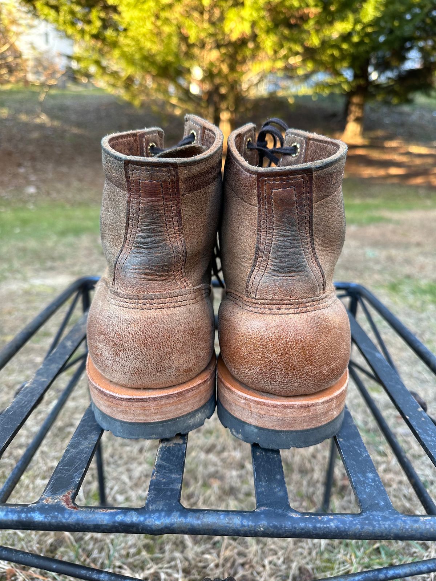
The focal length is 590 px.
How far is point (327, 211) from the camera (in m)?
0.349
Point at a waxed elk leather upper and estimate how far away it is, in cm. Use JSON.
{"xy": [157, 257], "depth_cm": 34.3}
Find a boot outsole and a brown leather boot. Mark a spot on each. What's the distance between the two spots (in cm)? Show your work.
Boot outsole: at (279, 412), depth ≈ 35.1 cm
Brown leather boot: at (282, 289), depth ≈ 34.8 cm
Difference in the image plane ≈ 7.3 cm
Depth difference = 35.1 − 34.8 = 0.3 cm
Distance = √(difference in the image plane² + depth difference²) = √(7.3² + 0.3²) = 7.3 cm
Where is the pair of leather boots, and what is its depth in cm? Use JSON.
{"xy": [257, 292], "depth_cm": 35.5}
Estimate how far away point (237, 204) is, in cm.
35.9
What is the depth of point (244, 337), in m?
0.354
